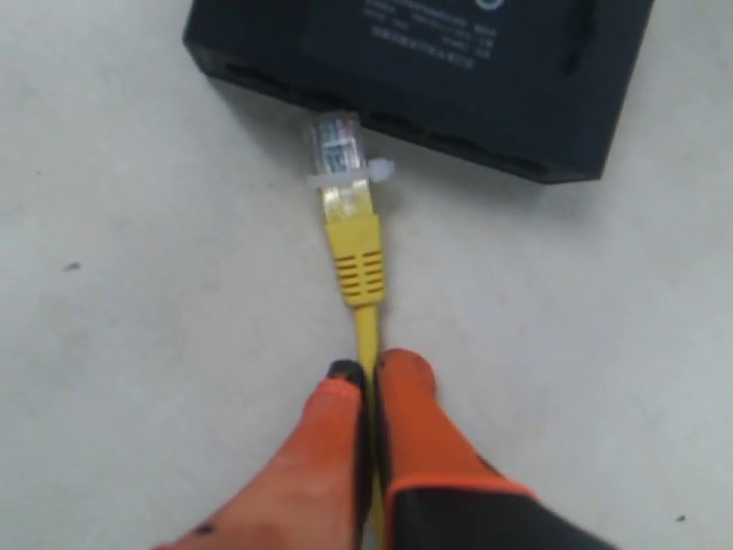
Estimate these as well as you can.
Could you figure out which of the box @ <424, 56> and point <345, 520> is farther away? box @ <424, 56>
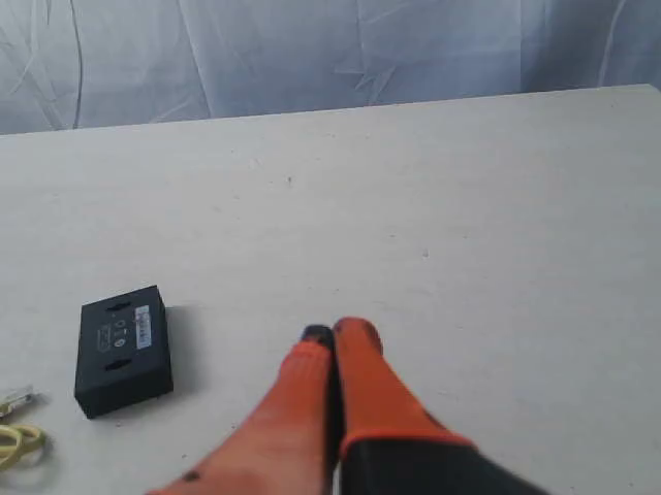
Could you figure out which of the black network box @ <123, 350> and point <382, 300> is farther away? point <382, 300>
